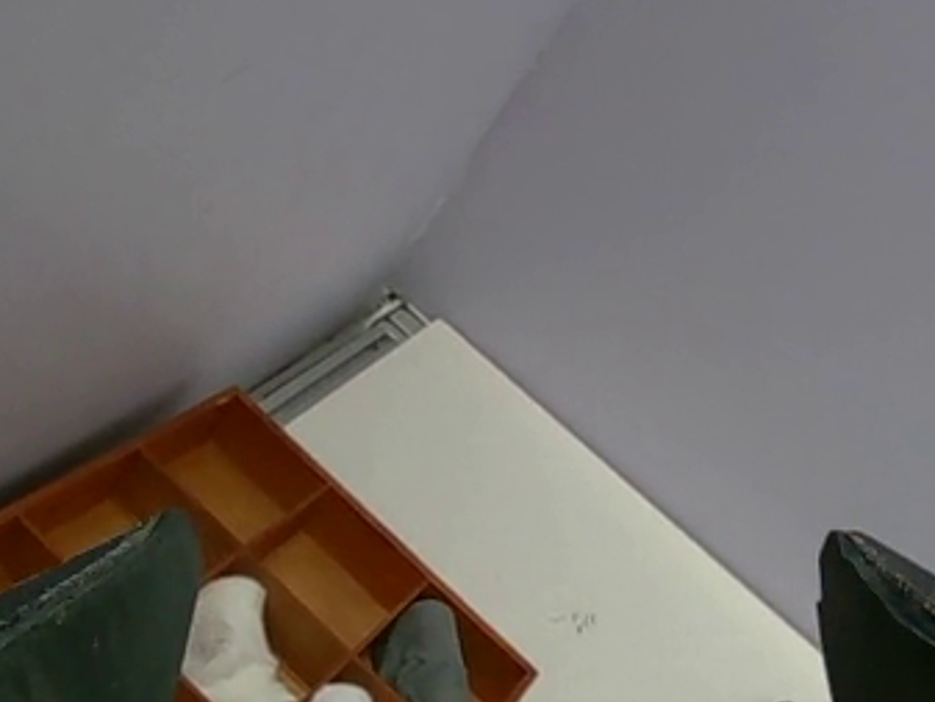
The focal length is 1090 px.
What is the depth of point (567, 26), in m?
0.80
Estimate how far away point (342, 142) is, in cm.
61.4
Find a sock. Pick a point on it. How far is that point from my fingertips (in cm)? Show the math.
Where the fingertips would meet: at (504, 550), depth ≈ 14.9 cm
Sock: at (420, 661), depth ≈ 62.7 cm
Ahead = object depth − fingertip depth = 62.7 − 14.9 = 47.8 cm
Right of the fingertips ≈ -6.8 cm
Down from the fingertips ≈ 12.2 cm
Distance = √(ahead² + right² + down²) = √(47.8² + (-6.8)² + 12.2²) = 49.8 cm
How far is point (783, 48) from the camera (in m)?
0.75
